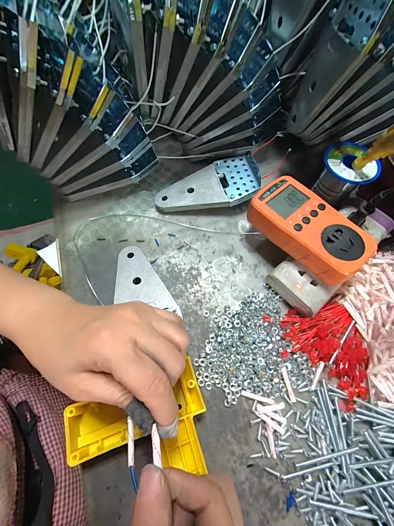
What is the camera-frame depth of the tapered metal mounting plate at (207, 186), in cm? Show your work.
Edges: (155, 207), (260, 172)
True size across the line of sight ≈ 14.9 cm
Size in pixels = √((260 - 155)² + (207 - 172)²) = 111 px
Focal length ≈ 230 px
Distance = focal length × true size / size in pixels = 230 × 14.9 / 111 = 30.9 cm
